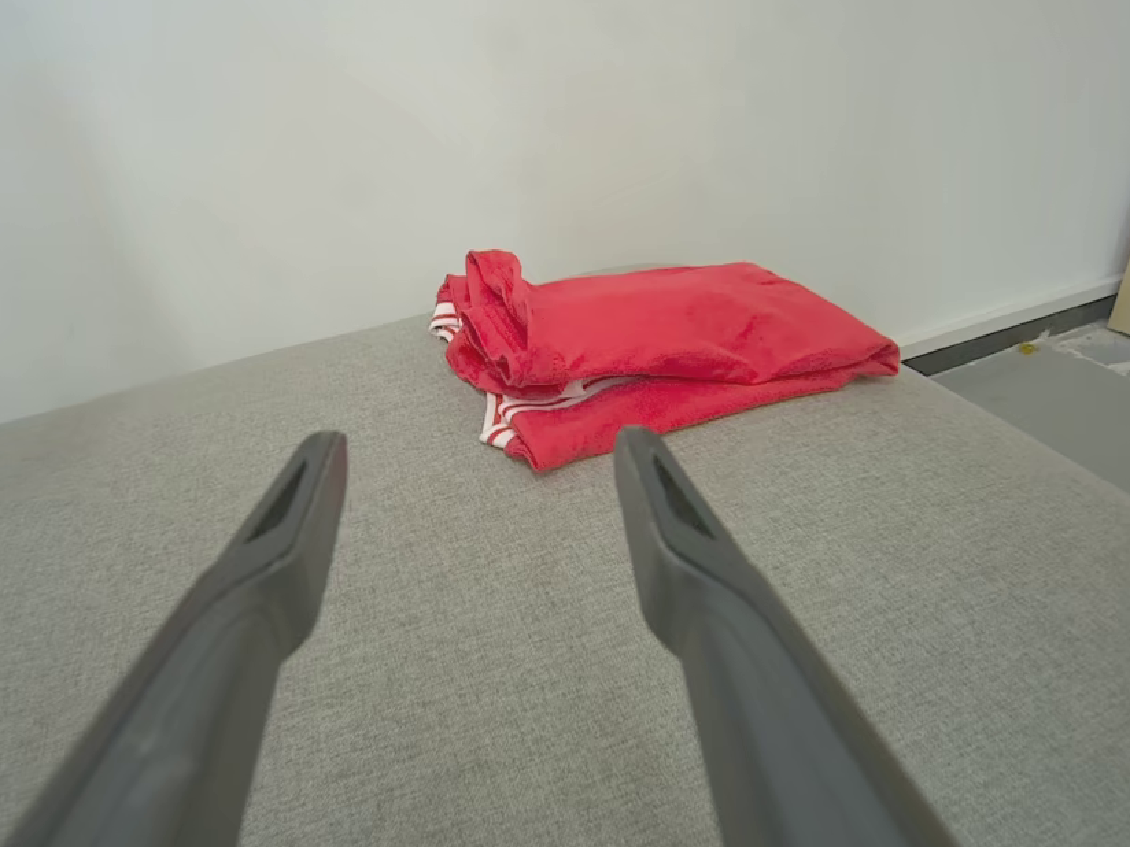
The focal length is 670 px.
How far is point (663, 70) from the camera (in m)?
0.616
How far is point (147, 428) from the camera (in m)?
0.366
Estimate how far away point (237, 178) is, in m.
0.559
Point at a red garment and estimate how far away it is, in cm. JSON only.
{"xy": [658, 350], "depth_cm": 30.0}
